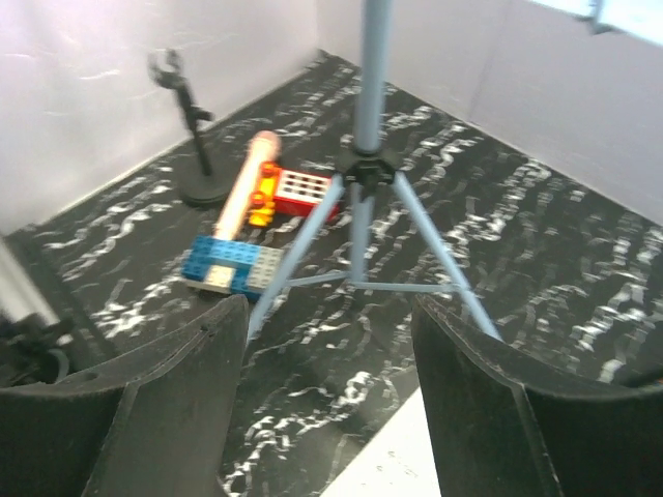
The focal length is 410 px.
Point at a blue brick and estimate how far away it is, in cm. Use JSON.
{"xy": [233, 254], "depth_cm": 56.4}
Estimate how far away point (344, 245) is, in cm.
61.9
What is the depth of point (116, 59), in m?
0.638
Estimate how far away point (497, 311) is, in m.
0.555
